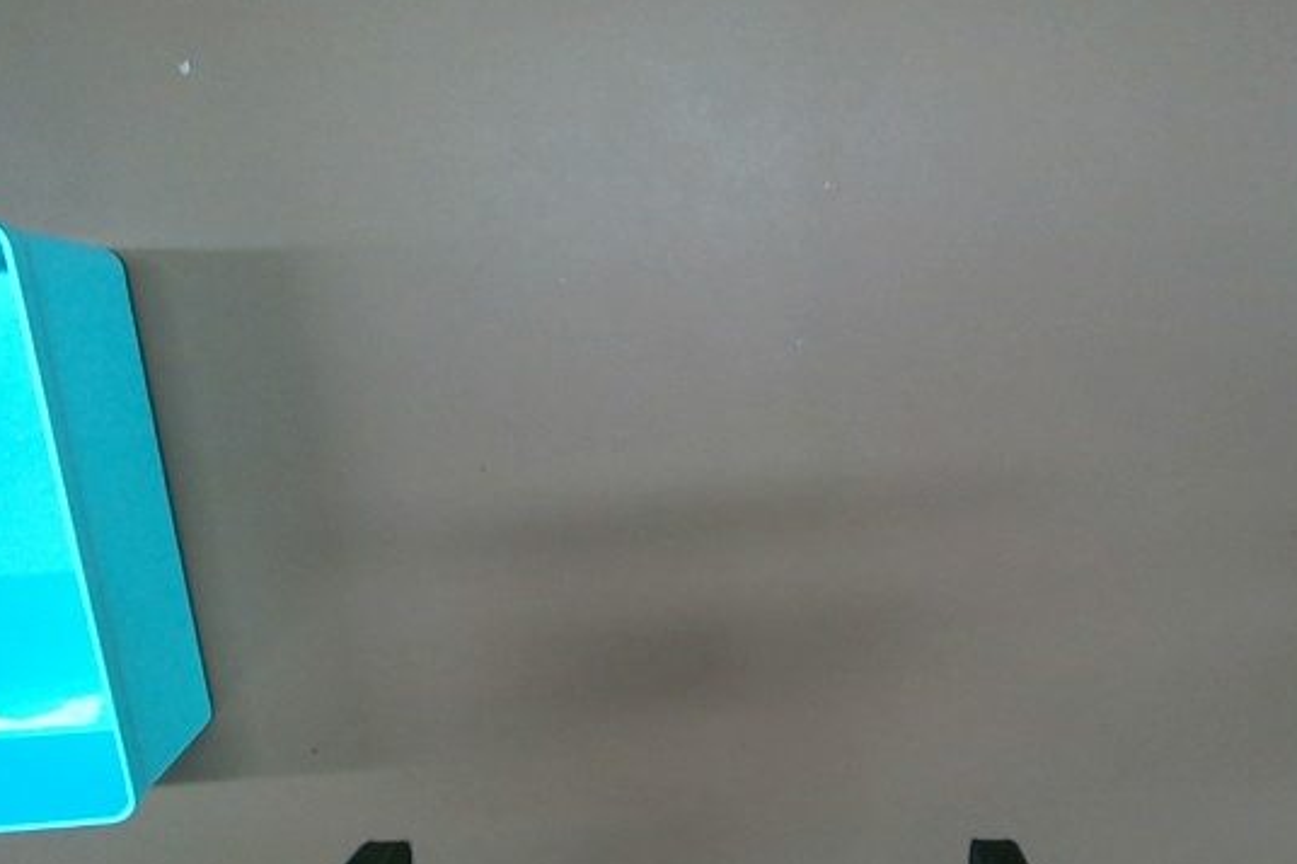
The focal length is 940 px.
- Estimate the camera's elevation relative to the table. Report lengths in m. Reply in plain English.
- It's 0.566 m up.
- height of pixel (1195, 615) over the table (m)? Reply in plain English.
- It's 0.000 m up.
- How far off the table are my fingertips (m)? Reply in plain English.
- The tips are 0.420 m up.
